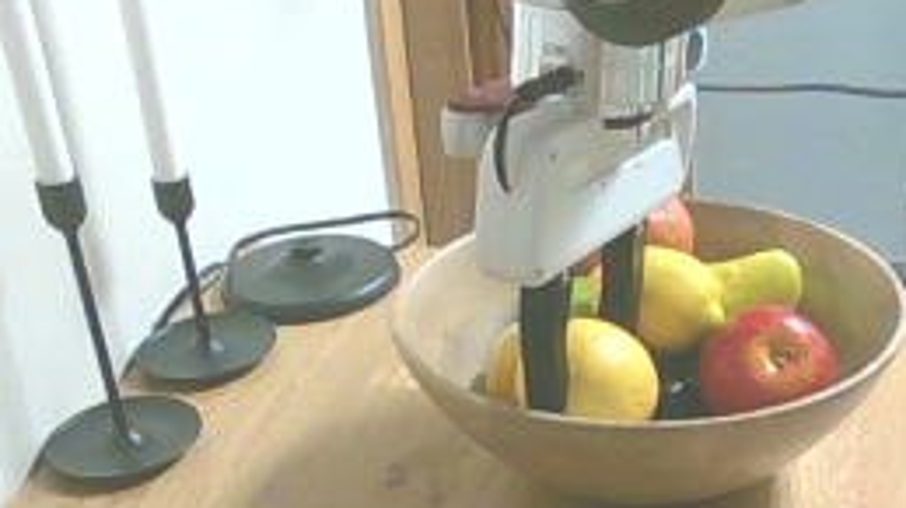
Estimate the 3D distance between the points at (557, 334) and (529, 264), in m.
0.067
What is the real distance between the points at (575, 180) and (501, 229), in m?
0.051
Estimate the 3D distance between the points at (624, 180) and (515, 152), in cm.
10.5
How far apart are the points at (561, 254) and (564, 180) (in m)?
0.036
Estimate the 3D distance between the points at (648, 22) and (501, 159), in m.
0.115
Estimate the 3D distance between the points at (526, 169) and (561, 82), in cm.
5.5
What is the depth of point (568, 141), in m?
0.662
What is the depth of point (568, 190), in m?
0.677
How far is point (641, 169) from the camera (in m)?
0.754
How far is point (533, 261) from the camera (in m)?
0.659
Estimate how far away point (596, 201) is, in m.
0.707
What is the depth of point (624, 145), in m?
0.732
